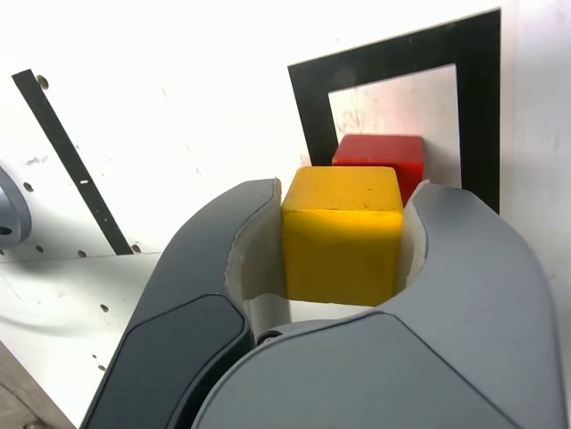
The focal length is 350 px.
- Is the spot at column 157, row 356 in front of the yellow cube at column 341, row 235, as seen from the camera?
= Yes
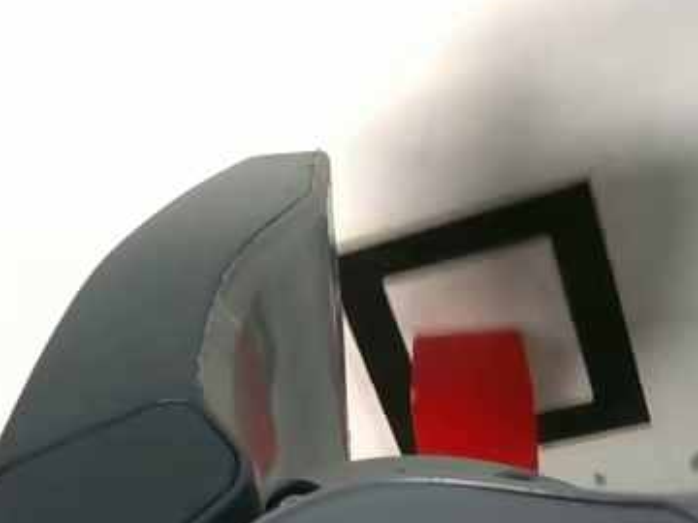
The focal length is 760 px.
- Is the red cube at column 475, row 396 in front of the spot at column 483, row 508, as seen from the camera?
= No
